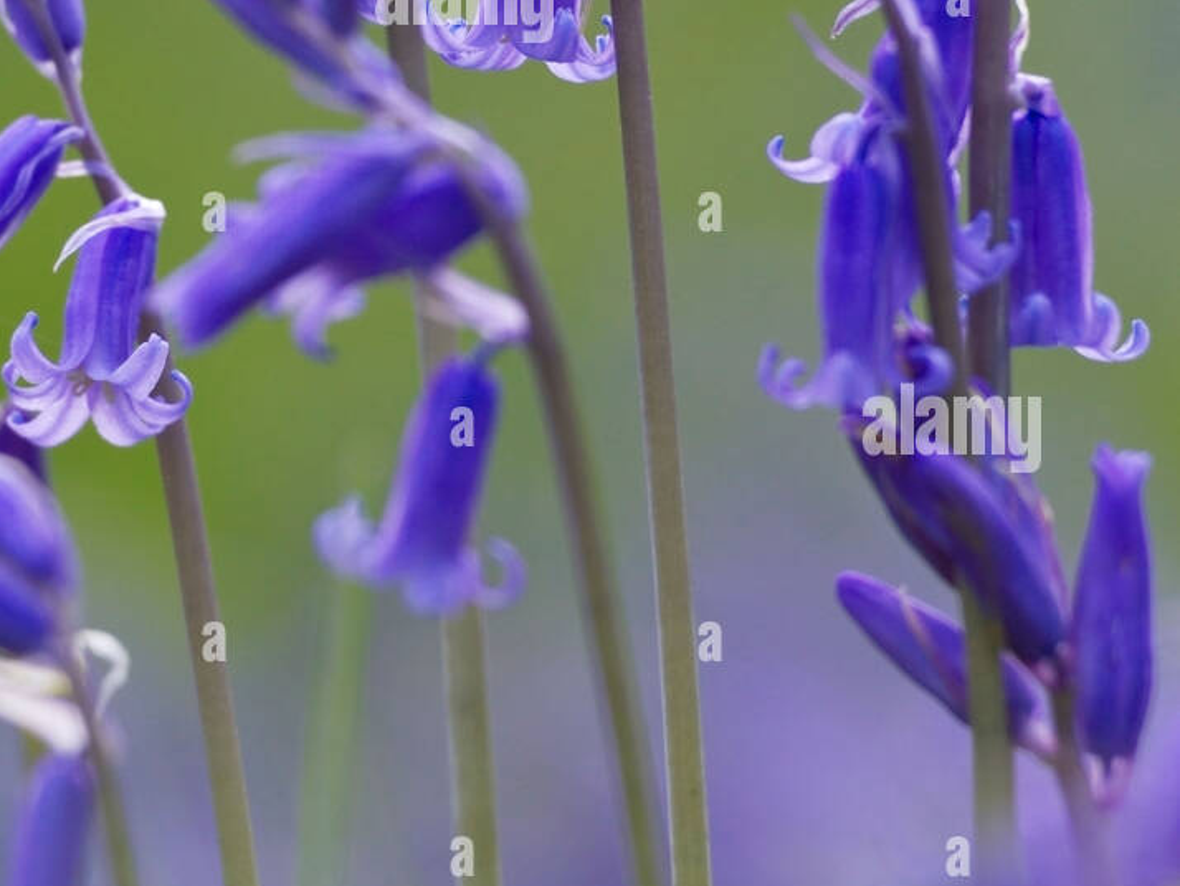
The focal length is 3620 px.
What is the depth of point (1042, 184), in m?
0.295
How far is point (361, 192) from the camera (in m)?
0.236
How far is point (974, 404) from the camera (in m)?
0.264
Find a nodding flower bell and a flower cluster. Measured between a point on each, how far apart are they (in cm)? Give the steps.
Nodding flower bell: pixel (349, 240), depth ≈ 23.8 cm
Flower cluster: pixel (926, 133), depth ≈ 25.9 cm
Gap across the image ≈ 4.1 cm
Depth gap = 25.9 − 23.8 = 2.1 cm
Distance = √(gap across the image² + depth gap²) = √(4.1² + 2.1²) = 4.6 cm
